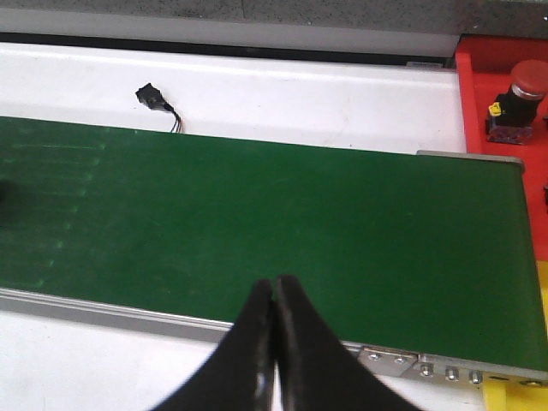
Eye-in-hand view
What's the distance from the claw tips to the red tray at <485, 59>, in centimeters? 42.5 cm.
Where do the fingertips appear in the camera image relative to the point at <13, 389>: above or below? Above.
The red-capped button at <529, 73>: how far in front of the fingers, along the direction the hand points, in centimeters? 26.3 cm.
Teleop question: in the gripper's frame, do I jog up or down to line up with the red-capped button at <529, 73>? Up.
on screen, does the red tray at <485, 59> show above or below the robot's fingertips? Above.
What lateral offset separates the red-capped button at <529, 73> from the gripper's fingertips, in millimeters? Right 213 mm.
